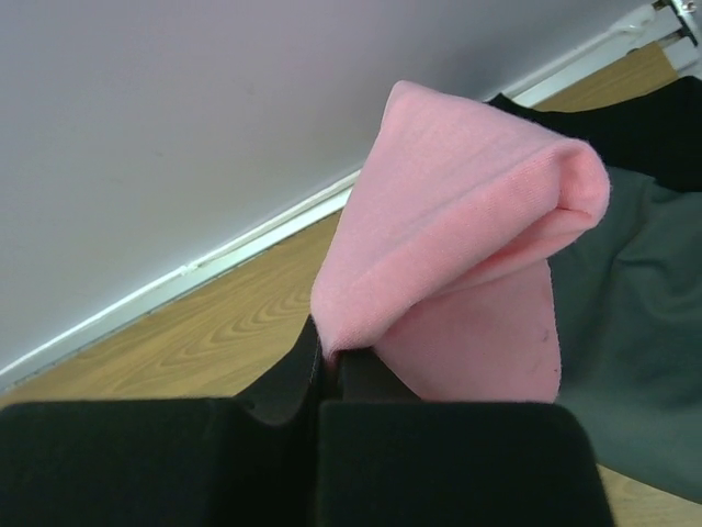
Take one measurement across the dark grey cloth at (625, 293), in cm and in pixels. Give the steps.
Actual size ≈ 19.6 cm
Edge pixels: (625, 170), (625, 473)
Size in the image = 473 - 170 = 303 px
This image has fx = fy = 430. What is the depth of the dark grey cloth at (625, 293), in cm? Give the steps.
Depth = focal length · actual size / size in the image = 430 · 19.6 / 303 = 27.8 cm
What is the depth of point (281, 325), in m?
0.454
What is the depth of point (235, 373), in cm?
47.9
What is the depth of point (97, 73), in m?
0.212
